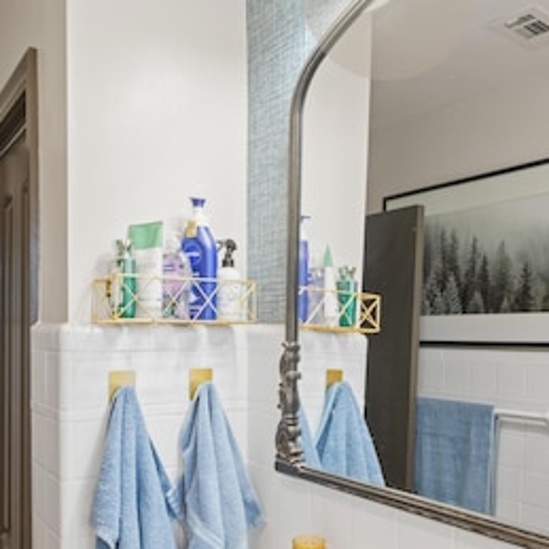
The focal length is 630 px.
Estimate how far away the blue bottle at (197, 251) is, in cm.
131.1
